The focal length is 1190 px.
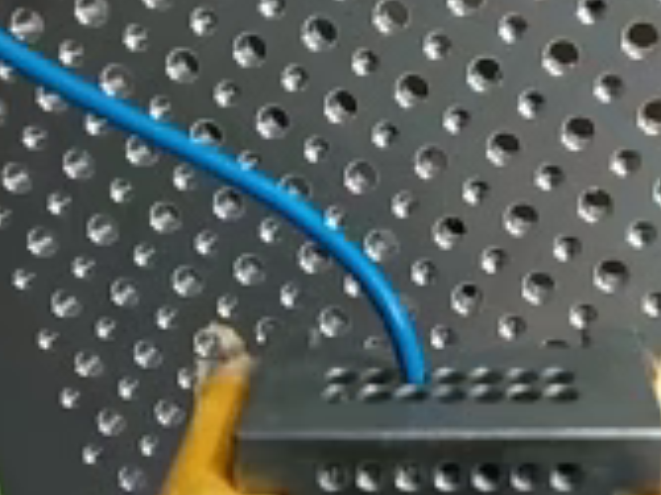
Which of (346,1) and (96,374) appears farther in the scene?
(96,374)

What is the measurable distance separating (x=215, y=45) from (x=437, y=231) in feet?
0.254

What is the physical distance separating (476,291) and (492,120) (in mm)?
49

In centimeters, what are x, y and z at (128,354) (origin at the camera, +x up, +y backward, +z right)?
(-3.2, -36.4, -6.0)

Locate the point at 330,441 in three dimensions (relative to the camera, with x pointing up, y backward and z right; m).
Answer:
(-0.018, -0.110, 0.000)

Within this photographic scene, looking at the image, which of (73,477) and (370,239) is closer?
(370,239)

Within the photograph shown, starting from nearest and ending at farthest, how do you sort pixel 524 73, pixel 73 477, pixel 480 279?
pixel 524 73, pixel 480 279, pixel 73 477

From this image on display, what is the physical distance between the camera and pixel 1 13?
0.334 meters

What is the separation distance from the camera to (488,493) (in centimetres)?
10.9

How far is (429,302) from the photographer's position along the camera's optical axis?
1.084 ft

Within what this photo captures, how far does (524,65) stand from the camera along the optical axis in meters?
0.300

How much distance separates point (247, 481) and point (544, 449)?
28 mm

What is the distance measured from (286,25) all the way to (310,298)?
7.8 centimetres

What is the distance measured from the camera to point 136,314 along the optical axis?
14.08 inches

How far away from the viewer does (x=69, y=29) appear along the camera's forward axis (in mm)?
331

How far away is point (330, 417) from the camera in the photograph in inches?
4.41

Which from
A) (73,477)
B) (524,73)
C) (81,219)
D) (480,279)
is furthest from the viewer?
(73,477)

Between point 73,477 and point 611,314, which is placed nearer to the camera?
point 611,314

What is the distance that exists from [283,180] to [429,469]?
0.735 ft

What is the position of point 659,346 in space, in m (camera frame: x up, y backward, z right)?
(-0.027, -0.317, 0.089)

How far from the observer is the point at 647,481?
0.108 m

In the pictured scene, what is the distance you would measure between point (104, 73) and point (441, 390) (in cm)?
23.7

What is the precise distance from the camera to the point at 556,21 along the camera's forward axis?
29.4 centimetres
